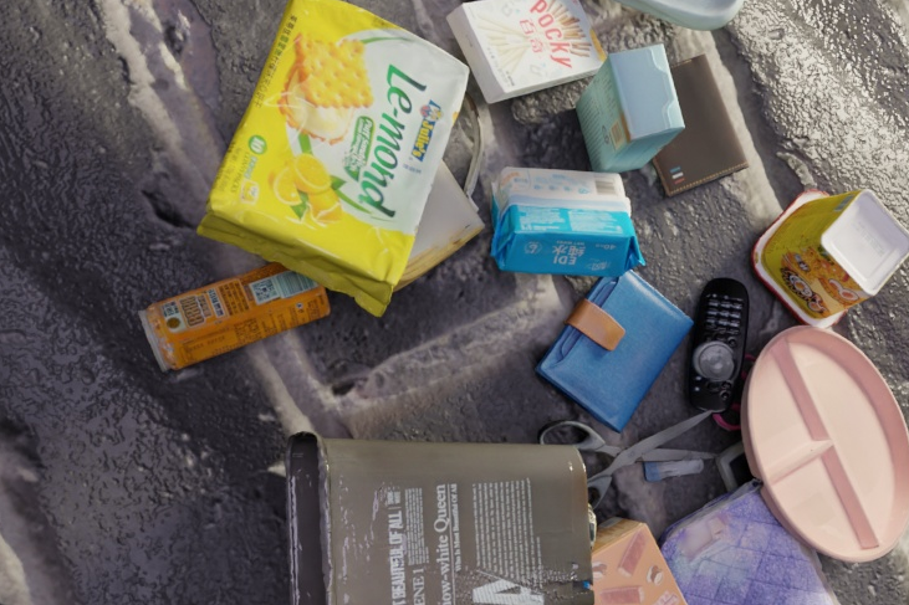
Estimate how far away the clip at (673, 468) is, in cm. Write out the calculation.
Endpoints: (643, 471), (704, 467)
Physical span ≈ 5.8 cm
Apparent span = √((704 − 643)² + (471 − 467)²) = 61 px
Focal length ≈ 1140 px
Distance = focal length × physical span ÷ apparent span = 1140 × 5.8 ÷ 61 = 108.4 cm
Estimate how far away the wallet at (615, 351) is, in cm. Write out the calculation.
Endpoints: (655, 288), (576, 403)
Physical span ≈ 13.0 cm
Apparent span = √((655 − 576)² + (403 − 288)²) = 140 px
Distance = focal length × physical span ÷ apparent span = 1140 × 13.0 ÷ 140 = 105.9 cm
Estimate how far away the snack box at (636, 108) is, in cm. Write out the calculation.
Endpoints: (612, 53), (642, 167)
Physical span ≈ 10.6 cm
Apparent span = √((642 − 612)² + (167 − 53)²) = 118 px
Distance = focal length × physical span ÷ apparent span = 1140 × 10.6 ÷ 118 = 102.4 cm
